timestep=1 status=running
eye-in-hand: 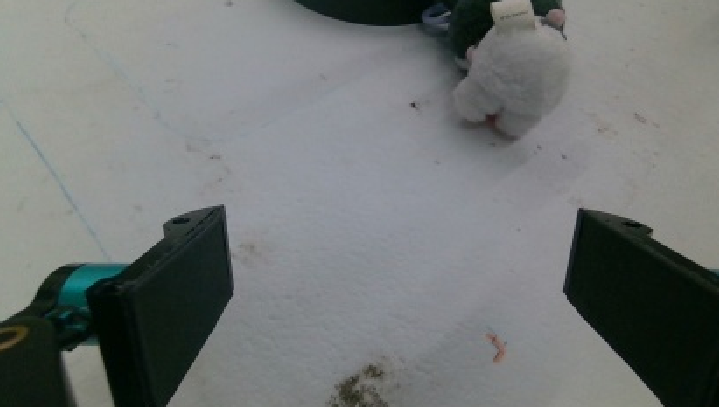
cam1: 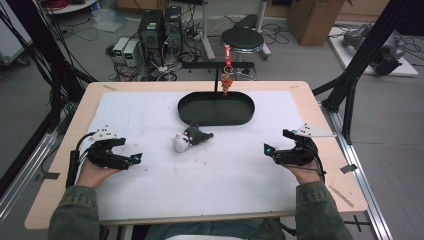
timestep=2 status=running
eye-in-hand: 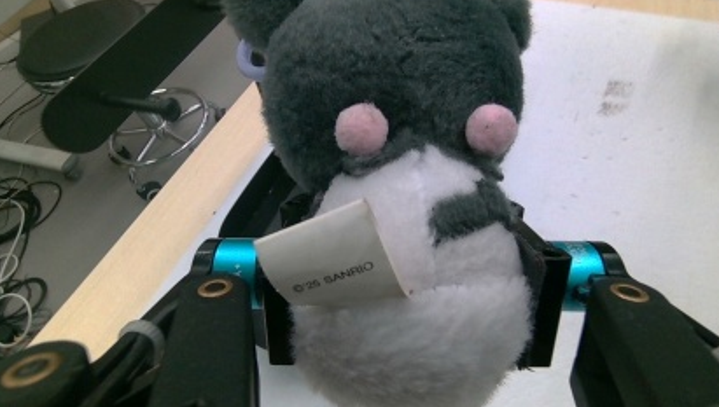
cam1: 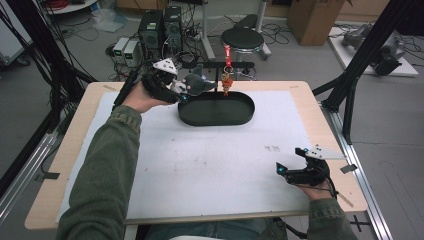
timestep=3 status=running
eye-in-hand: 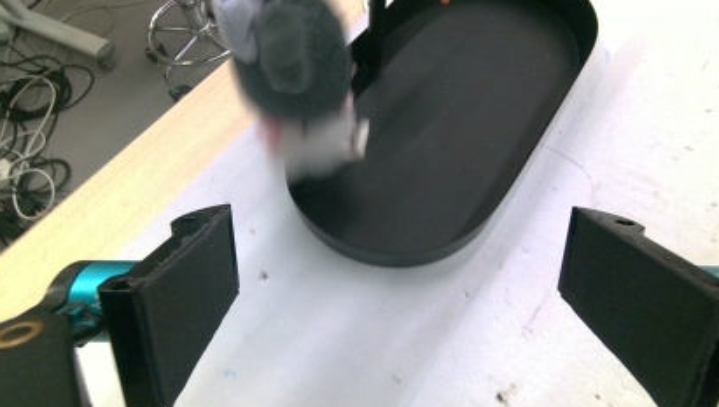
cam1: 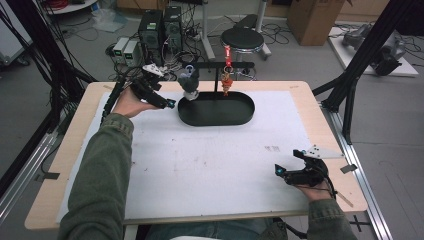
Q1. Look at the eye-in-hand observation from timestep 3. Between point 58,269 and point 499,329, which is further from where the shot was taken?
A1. Point 58,269

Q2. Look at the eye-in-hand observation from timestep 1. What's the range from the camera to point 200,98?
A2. 21.0 centimeters

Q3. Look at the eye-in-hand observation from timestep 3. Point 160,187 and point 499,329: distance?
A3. 26.4 centimeters

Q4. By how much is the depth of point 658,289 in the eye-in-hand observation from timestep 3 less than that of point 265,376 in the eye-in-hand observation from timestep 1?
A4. 6.5 centimeters

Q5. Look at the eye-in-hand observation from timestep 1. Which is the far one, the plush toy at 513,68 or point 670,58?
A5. Point 670,58

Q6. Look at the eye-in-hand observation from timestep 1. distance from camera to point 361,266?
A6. 16.2 centimeters

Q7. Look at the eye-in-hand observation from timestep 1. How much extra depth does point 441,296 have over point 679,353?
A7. 9.2 centimeters

